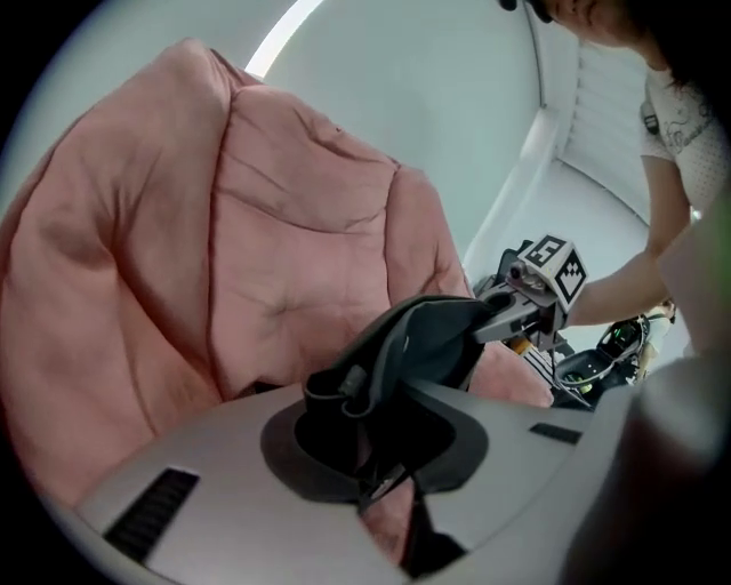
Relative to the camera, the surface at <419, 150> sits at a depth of 20 in.
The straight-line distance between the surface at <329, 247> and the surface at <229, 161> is 8 in.
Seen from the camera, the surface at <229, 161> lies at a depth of 6 in.
